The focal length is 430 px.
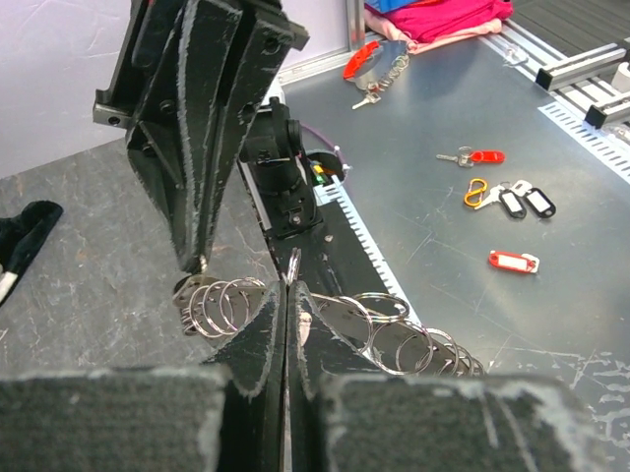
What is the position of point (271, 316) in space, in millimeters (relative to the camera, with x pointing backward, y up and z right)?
(-109, -21, -11)

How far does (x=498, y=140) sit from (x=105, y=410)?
69.9cm

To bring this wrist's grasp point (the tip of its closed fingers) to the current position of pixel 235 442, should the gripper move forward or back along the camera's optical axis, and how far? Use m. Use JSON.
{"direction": "back", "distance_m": 0.106}

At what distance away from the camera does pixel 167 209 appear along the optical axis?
0.709ft

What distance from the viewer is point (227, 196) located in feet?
2.131

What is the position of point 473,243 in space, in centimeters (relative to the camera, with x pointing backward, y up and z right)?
(-54.2, -0.9, 19.8)

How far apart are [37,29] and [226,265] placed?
49.0 cm

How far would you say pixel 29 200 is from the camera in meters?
0.703

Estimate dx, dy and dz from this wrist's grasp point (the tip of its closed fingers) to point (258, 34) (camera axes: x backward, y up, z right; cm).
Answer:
(-3.4, 10.6, -1.5)

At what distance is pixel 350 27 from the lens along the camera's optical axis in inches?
32.30

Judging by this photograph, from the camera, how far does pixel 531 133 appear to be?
0.647 meters

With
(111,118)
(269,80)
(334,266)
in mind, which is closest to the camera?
(269,80)

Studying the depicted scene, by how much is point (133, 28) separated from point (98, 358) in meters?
0.439

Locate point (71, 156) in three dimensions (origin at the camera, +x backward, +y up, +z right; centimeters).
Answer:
(-76.4, 14.7, -45.3)

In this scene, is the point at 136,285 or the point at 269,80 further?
the point at 136,285

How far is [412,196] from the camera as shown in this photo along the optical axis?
1.974 ft

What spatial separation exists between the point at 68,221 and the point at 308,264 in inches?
15.93

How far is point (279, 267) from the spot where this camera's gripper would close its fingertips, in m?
0.406

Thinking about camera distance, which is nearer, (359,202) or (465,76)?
(359,202)

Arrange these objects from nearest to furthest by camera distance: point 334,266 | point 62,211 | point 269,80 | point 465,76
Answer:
point 269,80
point 334,266
point 62,211
point 465,76

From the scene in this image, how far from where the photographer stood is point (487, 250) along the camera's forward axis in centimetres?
53.3

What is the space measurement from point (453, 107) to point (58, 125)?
0.700 meters

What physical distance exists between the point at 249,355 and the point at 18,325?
610 millimetres

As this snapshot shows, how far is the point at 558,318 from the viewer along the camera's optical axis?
0.469m

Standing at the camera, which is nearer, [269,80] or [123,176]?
[269,80]

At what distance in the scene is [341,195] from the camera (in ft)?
2.028

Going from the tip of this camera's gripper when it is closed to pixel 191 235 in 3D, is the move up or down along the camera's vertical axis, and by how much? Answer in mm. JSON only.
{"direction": "up", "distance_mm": 19}
